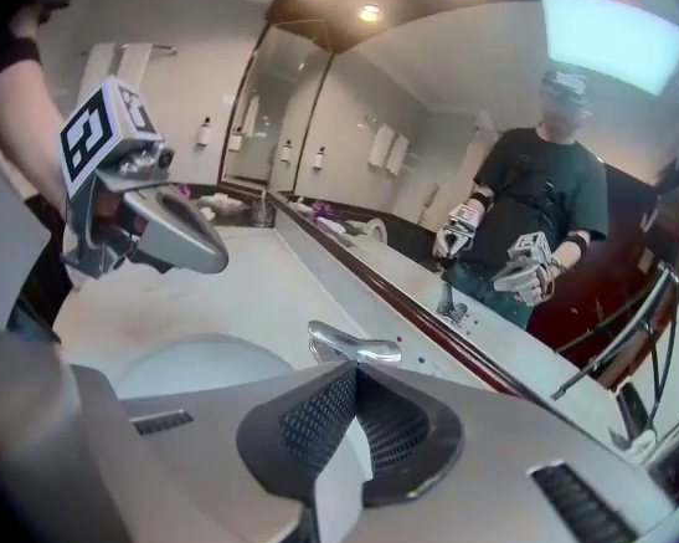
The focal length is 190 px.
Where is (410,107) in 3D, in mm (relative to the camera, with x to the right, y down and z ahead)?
(628, -1539, 1325)

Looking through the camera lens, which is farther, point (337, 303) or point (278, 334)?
point (337, 303)

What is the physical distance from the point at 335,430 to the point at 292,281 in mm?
438

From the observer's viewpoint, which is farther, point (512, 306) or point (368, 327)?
point (512, 306)

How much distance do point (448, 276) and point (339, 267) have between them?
58.9 centimetres

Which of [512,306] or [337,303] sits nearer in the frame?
[337,303]

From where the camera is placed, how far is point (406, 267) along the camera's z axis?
802 mm

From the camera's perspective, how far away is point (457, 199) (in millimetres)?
1510

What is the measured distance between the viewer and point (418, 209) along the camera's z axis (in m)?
1.688

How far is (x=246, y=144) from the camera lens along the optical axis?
103.3 centimetres

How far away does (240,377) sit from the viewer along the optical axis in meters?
0.241

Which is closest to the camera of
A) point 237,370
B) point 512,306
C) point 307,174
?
point 237,370

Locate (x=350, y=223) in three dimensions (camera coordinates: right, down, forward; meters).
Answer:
(0.096, -0.432, 1.634)

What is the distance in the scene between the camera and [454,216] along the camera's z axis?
0.498 meters

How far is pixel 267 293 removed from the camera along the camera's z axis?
16.93 inches

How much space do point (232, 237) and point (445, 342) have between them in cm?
72.2

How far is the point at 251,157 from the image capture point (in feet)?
3.566

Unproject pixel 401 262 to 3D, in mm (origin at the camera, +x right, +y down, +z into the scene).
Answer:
(289, -40, 844)

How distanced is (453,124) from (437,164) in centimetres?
43.7

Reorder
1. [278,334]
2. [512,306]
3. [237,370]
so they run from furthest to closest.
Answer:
[512,306]
[278,334]
[237,370]

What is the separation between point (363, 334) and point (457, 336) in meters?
0.195

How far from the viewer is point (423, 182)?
62.90 inches

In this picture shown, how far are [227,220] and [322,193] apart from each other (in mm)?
863
